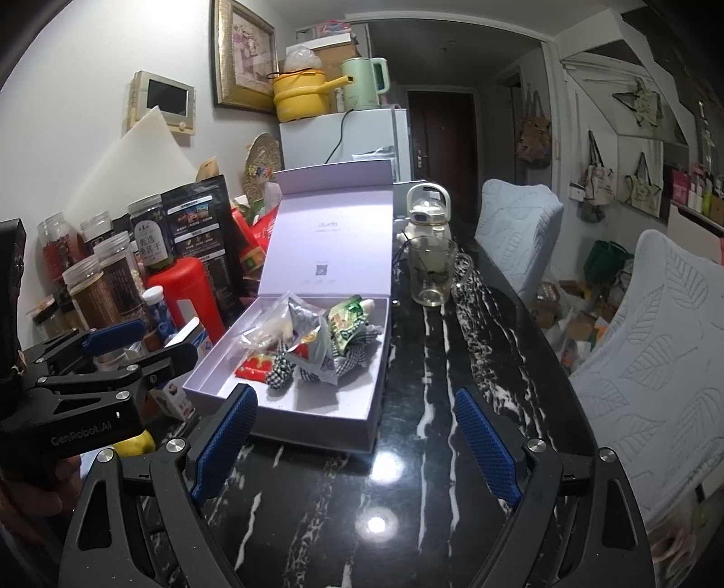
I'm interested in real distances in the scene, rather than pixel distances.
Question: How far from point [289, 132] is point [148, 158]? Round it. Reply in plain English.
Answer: ~68 centimeters

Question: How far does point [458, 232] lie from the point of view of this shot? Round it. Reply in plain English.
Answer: Approximately 88 centimeters.

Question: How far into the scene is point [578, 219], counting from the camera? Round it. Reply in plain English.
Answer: It's roughly 146 centimeters from the lens.

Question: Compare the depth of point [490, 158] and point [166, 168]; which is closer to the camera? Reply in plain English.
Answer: It's point [166, 168].

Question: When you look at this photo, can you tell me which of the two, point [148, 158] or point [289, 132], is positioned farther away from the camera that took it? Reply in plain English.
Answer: That's point [289, 132].

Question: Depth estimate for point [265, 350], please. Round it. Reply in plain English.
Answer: Around 39 centimeters.

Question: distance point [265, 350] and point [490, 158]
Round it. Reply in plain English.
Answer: My estimate is 374 centimeters.

